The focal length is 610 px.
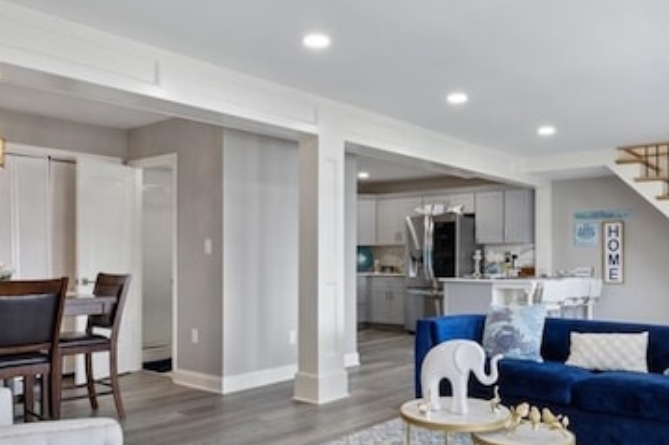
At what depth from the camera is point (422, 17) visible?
3.42 meters

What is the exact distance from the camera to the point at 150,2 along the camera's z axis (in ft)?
10.7

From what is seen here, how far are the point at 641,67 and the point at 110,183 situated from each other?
4730mm

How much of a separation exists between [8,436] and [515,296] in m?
6.30

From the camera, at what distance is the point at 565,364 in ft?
13.0

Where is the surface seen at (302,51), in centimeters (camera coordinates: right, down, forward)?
(-20, -107, 396)

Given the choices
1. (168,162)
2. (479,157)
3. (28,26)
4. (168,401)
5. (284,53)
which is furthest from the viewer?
(479,157)

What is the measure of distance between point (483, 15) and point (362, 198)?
742 centimetres

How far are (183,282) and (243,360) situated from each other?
951mm

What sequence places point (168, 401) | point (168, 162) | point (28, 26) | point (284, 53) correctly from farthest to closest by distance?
1. point (168, 162)
2. point (168, 401)
3. point (284, 53)
4. point (28, 26)

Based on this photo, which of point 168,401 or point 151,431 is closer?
point 151,431

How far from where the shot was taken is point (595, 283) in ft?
25.3

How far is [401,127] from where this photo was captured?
19.4ft

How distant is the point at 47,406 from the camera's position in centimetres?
394

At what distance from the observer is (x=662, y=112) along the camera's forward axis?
5461 mm

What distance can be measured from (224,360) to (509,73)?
3.29m

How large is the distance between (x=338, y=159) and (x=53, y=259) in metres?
2.94

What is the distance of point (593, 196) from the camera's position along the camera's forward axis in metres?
8.08

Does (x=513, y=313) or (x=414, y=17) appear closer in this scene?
(x=414, y=17)

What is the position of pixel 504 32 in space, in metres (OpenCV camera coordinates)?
(1.00, -1.10, 3.62)

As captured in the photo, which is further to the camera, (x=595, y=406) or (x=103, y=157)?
(x=103, y=157)

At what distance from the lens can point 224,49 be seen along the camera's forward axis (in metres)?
3.93

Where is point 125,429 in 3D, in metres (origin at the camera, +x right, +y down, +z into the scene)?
(-1.42, 1.41, 4.07)
